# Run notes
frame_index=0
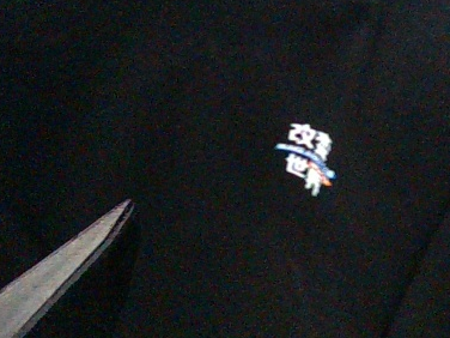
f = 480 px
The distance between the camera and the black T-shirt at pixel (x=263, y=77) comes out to 238mm.
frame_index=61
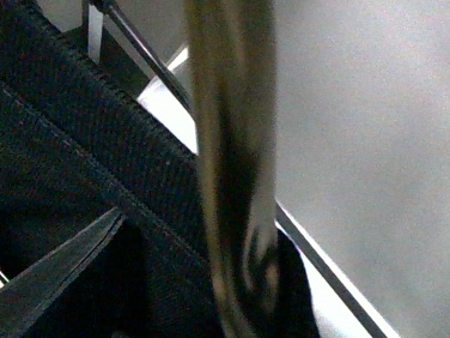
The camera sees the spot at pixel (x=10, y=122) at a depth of 100mm.
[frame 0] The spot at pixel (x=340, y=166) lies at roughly 265mm from the camera.
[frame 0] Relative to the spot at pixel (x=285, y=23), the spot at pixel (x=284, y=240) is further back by 80mm.
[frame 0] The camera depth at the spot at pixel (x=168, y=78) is 236mm.
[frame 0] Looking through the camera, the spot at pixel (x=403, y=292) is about 297mm away.
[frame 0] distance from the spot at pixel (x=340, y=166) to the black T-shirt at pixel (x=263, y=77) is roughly 69mm
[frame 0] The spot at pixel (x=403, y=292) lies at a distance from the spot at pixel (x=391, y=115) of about 124mm.
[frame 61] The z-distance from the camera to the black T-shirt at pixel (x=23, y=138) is 100mm.
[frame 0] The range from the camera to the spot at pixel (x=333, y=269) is 301mm.
